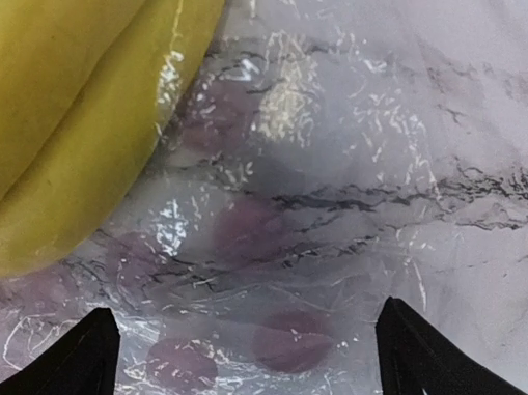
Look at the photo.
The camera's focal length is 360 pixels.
Input: How far away from the fingertips is the banana seen at (19, 50)? In millimetres, please. No need to be exact. Leave out the unit.
Output: 90
